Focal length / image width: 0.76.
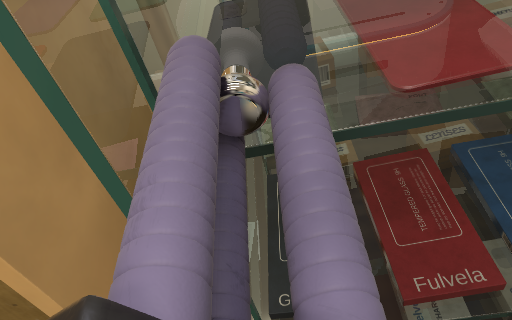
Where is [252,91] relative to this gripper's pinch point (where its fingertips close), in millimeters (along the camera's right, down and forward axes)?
(6, 5, -17)

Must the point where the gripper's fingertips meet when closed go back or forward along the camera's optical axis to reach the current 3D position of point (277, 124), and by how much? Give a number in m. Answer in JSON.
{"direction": "back", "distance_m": 0.029}

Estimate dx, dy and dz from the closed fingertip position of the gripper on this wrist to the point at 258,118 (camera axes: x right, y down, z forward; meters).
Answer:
(0.008, 0.012, -0.011)

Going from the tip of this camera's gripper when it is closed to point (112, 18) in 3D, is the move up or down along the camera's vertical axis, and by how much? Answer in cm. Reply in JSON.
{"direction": "up", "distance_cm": 1.9}

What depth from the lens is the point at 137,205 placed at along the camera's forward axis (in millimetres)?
72

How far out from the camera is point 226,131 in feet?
0.429

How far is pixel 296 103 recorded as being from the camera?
0.361 feet

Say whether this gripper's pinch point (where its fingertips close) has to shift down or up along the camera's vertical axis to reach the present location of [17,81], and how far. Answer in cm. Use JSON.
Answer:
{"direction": "up", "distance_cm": 3.3}

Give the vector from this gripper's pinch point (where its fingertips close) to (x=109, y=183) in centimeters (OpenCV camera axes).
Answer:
(-5.4, 3.6, 2.5)

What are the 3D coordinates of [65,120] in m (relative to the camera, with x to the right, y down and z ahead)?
(-0.068, -0.014, 0.140)

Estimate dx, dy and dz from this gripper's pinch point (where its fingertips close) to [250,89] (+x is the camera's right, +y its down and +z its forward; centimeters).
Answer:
(0.5, 0.4, -1.7)

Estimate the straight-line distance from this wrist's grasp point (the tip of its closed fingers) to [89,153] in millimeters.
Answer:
64

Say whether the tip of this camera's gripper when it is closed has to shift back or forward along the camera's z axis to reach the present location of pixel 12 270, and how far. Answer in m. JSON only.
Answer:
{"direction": "forward", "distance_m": 0.122}

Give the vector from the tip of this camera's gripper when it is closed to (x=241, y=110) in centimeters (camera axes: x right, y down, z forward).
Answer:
(0.2, 1.0, -1.4)

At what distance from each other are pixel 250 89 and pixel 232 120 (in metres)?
0.013

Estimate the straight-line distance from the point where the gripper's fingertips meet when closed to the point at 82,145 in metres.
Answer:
0.063

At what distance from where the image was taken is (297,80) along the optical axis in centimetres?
11.9

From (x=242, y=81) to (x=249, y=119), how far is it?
13 mm

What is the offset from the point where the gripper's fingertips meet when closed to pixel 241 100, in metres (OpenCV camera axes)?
(0.002, 0.007, -0.016)
